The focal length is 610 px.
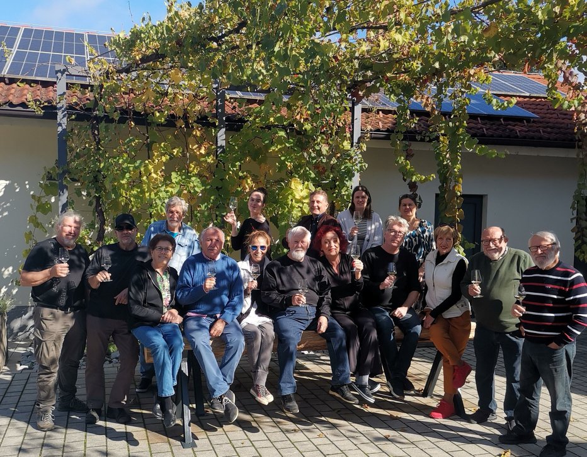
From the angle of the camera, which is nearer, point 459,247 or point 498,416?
point 498,416

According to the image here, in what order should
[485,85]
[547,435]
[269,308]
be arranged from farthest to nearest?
1. [485,85]
2. [269,308]
3. [547,435]

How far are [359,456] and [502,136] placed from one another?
6.59m

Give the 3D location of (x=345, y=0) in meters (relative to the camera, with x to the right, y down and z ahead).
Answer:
(0.44, -1.93, 5.18)

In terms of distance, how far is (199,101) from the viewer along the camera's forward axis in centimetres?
790

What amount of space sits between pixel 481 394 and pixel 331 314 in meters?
1.51

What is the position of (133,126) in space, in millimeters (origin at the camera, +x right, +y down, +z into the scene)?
(-2015, -1291, 7695)

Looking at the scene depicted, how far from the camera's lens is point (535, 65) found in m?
6.00

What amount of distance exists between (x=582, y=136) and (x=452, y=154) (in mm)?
2411

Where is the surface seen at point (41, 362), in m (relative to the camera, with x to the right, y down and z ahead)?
(-2.12, 1.13, 5.14)

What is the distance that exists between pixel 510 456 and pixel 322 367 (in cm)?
284

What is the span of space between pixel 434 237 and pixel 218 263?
2.14m

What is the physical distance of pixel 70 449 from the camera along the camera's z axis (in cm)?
464

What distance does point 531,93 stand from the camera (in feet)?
39.1

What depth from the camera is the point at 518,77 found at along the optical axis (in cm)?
1410

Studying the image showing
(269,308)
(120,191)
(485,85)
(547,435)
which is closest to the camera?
(547,435)

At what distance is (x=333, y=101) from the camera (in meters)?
7.30

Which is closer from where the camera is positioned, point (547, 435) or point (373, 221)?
point (547, 435)

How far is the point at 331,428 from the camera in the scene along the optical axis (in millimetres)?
5195

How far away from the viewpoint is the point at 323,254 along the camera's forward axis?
237 inches

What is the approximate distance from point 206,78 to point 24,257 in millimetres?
3386

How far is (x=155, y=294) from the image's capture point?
5.20 m

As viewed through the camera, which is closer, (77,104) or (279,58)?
(279,58)
